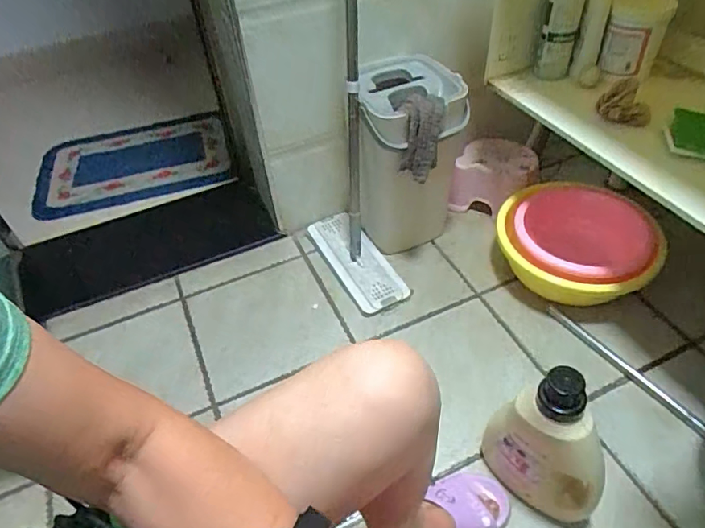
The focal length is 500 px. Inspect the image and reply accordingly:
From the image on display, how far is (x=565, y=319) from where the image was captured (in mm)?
1068

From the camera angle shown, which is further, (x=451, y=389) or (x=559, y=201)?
(x=559, y=201)

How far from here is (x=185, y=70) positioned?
1.64 metres

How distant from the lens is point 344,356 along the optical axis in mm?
430

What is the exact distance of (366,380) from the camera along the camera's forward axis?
0.41 m

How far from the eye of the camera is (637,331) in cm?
102.8

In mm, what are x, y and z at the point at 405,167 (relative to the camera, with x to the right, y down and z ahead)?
(106, -194, 1002)

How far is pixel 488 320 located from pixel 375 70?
23.56 inches

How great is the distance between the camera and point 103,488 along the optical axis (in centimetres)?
34.6

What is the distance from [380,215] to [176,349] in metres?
0.55

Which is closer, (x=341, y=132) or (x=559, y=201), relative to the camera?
(x=341, y=132)

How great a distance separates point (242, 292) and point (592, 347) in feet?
2.53

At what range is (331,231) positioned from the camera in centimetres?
124.7

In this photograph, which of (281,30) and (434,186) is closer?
(281,30)

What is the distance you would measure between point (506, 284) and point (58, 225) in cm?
119.7

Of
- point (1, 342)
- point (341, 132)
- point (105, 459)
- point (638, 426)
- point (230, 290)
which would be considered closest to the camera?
point (1, 342)

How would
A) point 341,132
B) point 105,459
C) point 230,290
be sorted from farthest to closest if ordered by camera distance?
point 230,290 > point 341,132 > point 105,459

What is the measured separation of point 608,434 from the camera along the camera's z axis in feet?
2.89

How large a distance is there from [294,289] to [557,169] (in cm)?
84.8

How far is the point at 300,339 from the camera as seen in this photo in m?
1.08

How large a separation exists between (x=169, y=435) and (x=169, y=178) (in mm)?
1265

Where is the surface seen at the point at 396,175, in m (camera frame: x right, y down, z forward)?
(0.092, -0.184, 1.038)

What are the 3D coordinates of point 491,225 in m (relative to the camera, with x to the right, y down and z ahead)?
(0.360, -0.099, 1.290)
